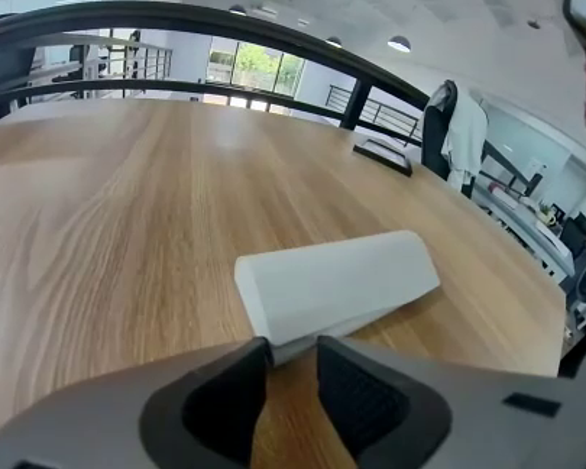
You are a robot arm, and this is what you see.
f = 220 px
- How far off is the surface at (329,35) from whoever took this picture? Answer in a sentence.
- From the lens, the surface at (329,35) is about 463.8 centimetres away.
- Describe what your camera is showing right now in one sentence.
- Two dark gripper fingers point at a white folded-looking object on a wood-grain table, with a bright office, railings and windows in the background.
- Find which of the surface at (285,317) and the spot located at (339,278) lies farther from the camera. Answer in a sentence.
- Comparing the spot located at (339,278) and the surface at (285,317), the more distant object is the spot located at (339,278).
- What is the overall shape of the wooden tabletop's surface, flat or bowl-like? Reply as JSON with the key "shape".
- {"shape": "flat"}
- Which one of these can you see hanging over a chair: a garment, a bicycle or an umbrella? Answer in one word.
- Garment
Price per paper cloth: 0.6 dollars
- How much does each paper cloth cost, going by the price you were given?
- 0.6 dollars
